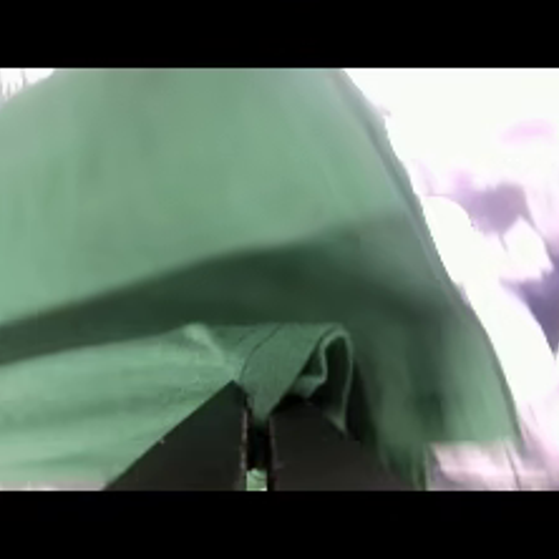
(1) So how far is pixel [303, 139] from pixel [157, 280], in cm?
Solution: 8.1
(2) So how far is pixel [303, 114] from pixel [129, 240], in cm?
Solution: 8.8
(3) So how far is pixel [175, 169] from pixel [404, 273], in cm?
Solution: 9.5
(4) Looking at this photo, what's the depth of pixel [41, 190], in cm?
Solution: 25.0
(5) Which is more close to camera, pixel [157, 280] or pixel [303, 114]?
Solution: pixel [303, 114]
(6) How far back from the lens is pixel [129, 240], in cm?
Solution: 23.7
(7) Estimate the distance from the camera to pixel [404, 273]. I need it in cm.
Solution: 20.5
